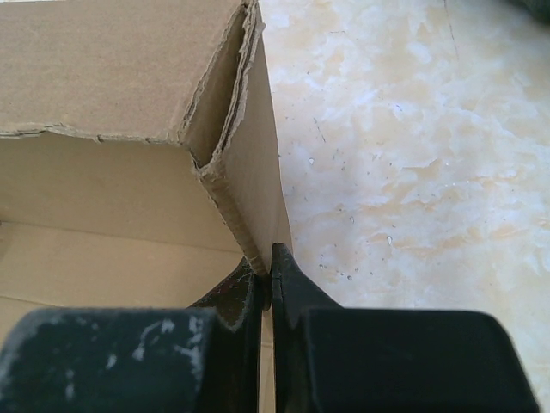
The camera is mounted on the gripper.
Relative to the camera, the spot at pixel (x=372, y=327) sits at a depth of 0.032 meters.
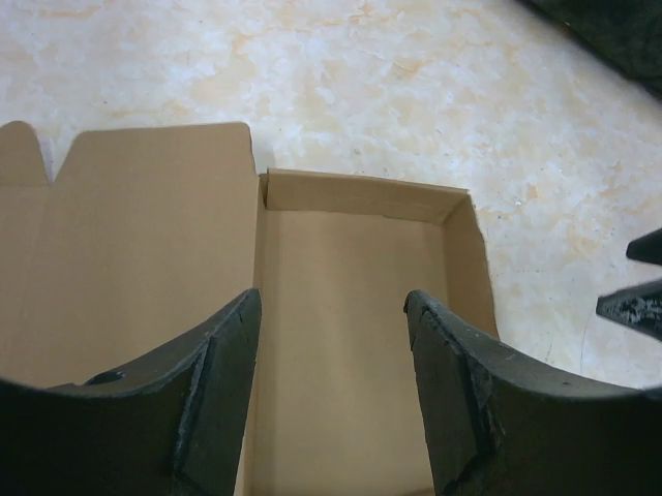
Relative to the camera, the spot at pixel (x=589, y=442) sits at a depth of 0.049 meters.
